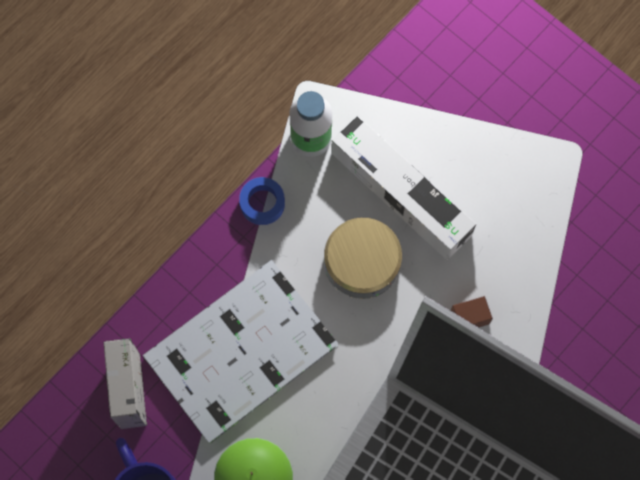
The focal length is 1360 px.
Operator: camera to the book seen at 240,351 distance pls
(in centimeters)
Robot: roughly 147 cm
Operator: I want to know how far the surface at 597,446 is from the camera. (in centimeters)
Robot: roughly 133 cm
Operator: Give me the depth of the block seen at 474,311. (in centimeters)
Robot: roughly 147 cm
